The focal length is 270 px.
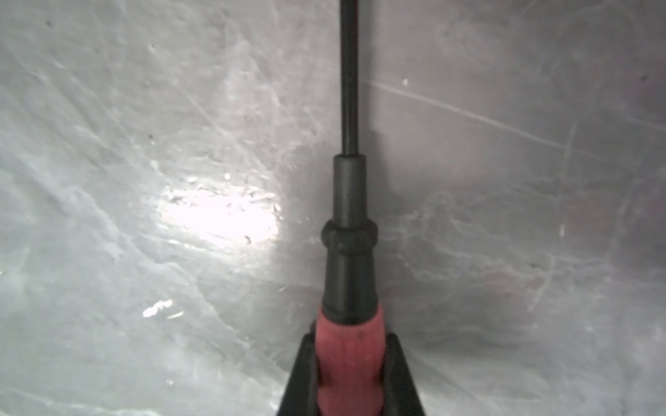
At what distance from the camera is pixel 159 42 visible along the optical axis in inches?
2.70

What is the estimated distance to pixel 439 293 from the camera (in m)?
0.090

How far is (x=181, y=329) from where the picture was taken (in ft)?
0.316

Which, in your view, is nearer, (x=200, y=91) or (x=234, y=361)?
(x=200, y=91)

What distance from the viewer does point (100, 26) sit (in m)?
0.068

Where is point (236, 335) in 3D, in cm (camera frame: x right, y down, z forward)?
(-3.4, 4.2, 9.7)

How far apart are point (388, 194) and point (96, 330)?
4.32 inches

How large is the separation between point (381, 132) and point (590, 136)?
0.058 meters

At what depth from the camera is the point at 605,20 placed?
6.5 centimetres

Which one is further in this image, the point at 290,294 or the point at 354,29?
the point at 290,294

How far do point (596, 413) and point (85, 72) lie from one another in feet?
0.654

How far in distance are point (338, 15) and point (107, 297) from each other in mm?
109

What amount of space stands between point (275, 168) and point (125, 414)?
0.112 m

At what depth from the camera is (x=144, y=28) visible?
68 mm

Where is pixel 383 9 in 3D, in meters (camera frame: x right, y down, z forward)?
(0.012, -0.046, 0.065)

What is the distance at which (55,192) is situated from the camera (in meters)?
0.082

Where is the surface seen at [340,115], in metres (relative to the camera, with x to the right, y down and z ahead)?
(0.002, -0.024, 0.073)

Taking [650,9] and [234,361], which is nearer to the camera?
[650,9]

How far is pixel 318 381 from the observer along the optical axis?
0.078 m

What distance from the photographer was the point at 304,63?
0.069 m

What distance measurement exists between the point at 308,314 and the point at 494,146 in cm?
7.5
